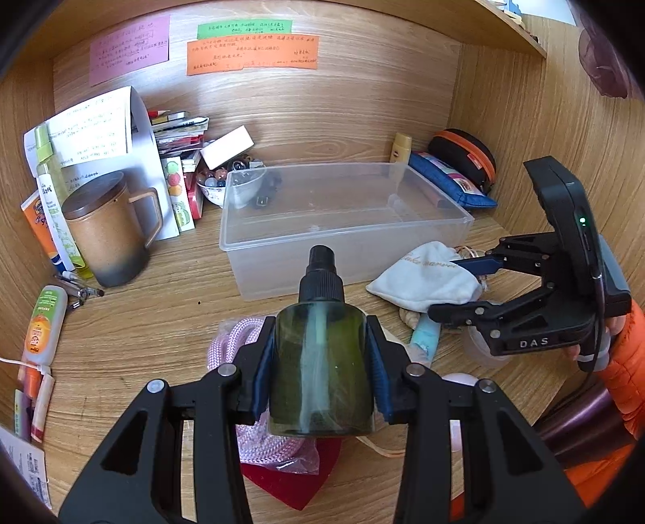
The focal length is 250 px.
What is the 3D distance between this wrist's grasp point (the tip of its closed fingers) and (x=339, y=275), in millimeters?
117

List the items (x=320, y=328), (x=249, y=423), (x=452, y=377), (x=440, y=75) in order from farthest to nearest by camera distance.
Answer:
(x=440, y=75)
(x=452, y=377)
(x=320, y=328)
(x=249, y=423)

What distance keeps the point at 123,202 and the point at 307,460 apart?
0.28 metres

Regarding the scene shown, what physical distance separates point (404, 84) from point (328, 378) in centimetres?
50.7

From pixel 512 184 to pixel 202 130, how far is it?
1.660 ft

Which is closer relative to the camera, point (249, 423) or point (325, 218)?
point (249, 423)

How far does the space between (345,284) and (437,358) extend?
4.70 inches

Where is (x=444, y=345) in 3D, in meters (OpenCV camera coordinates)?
(0.115, 0.080, 0.204)

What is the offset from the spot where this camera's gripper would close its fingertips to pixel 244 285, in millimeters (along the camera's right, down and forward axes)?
(-70, -13, 84)

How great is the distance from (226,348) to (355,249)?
139 mm

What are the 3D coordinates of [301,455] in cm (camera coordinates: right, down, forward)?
(-1.2, 11.5, 11.3)

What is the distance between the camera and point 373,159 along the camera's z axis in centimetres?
46.7

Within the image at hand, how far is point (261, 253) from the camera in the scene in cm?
19.4

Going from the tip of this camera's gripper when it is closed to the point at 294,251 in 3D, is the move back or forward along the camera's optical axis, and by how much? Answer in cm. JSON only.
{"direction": "forward", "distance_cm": 7.2}

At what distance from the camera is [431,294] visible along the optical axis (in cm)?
19.6

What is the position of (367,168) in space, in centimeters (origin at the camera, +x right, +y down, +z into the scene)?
(6.5, -13.4, 34.0)

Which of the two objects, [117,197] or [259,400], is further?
[117,197]

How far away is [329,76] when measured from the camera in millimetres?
333

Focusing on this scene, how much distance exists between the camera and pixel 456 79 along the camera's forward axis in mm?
373

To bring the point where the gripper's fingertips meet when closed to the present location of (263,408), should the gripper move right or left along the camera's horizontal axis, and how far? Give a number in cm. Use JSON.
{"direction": "left", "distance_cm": 2.0}

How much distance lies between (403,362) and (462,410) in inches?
1.17

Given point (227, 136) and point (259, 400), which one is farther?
point (227, 136)

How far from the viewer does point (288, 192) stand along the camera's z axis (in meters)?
0.34

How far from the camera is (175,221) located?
0.942 feet

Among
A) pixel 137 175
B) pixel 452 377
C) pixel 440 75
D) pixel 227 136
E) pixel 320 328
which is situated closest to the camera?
pixel 320 328

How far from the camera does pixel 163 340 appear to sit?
0.19m

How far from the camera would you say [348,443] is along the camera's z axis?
13.9 cm
